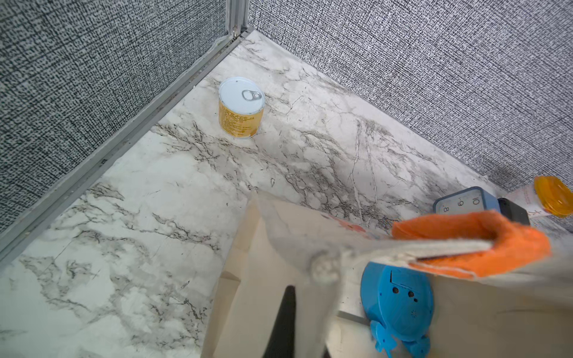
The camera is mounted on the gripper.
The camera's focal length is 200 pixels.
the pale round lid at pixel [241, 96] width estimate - 0.073 metres.
